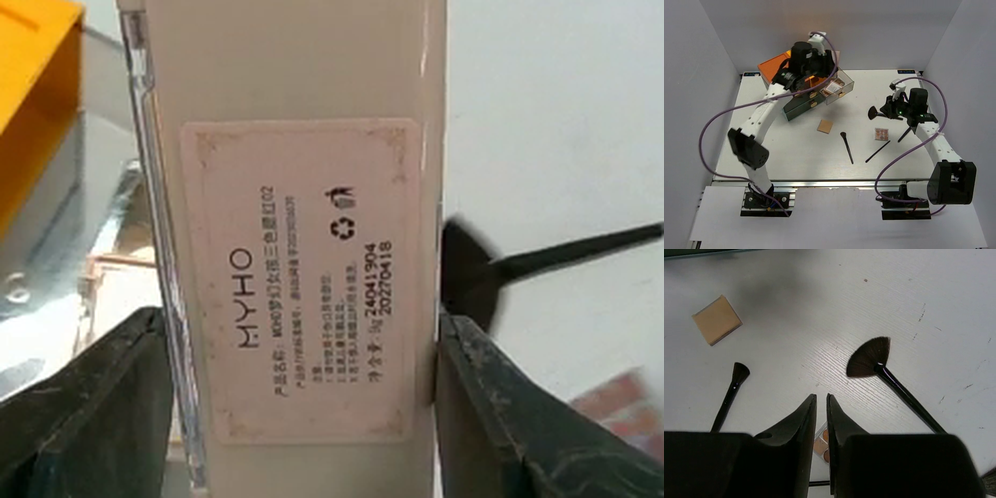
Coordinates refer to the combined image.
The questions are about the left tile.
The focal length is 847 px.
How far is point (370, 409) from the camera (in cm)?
13.9
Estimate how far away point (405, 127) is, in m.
0.120
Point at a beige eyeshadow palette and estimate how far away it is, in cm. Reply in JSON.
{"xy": [289, 102], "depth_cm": 11.8}
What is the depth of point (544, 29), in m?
0.634
